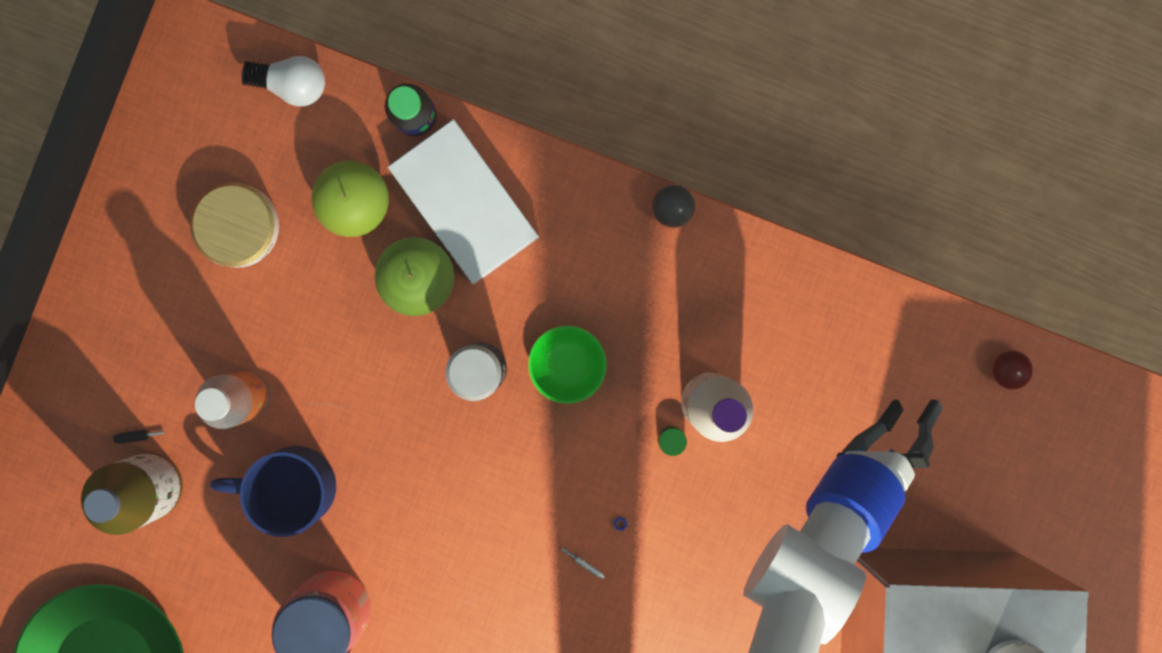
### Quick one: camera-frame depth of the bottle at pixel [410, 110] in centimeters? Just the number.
166

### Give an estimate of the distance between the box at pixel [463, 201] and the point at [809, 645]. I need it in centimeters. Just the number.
60

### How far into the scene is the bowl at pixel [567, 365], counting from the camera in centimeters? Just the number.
176

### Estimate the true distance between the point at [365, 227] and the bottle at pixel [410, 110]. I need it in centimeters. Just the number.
13

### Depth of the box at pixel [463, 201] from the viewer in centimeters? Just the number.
173

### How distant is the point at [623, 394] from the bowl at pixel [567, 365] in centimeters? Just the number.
6

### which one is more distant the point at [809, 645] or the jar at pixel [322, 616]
jar at pixel [322, 616]

